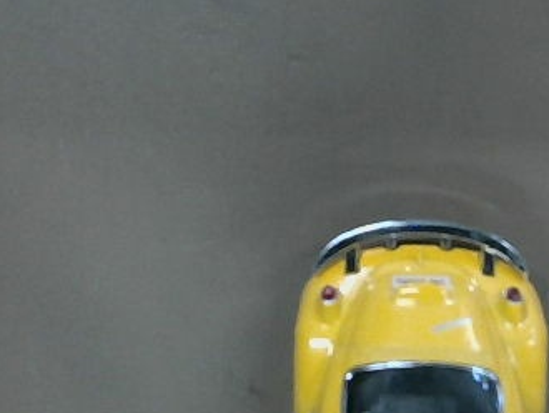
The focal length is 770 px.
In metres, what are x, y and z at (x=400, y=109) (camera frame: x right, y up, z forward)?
(0.025, 0.019, 0.155)

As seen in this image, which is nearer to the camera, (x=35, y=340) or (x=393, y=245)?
(x=393, y=245)

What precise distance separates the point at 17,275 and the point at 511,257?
104 mm

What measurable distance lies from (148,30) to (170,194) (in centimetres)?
3.3

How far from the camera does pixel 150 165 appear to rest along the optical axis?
163 mm

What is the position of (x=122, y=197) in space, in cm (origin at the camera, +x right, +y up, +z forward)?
(-3.2, 0.2, 16.5)

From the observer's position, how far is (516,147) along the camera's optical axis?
15.2 cm

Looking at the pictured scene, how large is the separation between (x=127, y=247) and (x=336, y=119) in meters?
0.052

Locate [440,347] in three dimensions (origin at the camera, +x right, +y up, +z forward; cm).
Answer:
(2.7, -2.3, 12.5)

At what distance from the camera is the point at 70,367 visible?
0.564ft

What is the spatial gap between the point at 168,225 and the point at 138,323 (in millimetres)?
23

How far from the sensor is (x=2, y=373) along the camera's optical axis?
0.572ft

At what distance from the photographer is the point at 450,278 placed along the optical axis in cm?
13.5

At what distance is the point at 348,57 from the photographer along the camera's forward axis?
155mm

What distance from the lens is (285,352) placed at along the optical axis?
16.5 cm

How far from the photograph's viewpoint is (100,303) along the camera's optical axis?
169 mm

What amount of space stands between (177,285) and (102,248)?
0.057 ft

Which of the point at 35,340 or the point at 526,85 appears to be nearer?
the point at 526,85

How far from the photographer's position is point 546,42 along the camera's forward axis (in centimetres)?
14.9

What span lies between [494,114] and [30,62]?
0.309 feet
